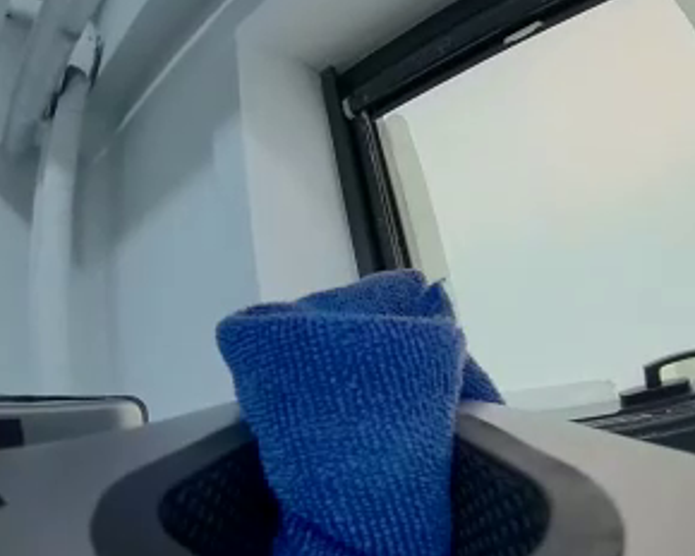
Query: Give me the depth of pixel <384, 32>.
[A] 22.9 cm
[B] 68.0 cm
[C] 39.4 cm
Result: [B] 68.0 cm
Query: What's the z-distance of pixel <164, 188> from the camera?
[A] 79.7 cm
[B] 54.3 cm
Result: [A] 79.7 cm
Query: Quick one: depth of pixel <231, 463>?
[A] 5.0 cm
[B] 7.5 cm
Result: [B] 7.5 cm
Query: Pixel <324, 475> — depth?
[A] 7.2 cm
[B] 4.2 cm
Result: [A] 7.2 cm
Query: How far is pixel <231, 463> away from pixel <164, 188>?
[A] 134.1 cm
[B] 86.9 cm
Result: [B] 86.9 cm
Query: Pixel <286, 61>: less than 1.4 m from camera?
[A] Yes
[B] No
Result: [A] Yes
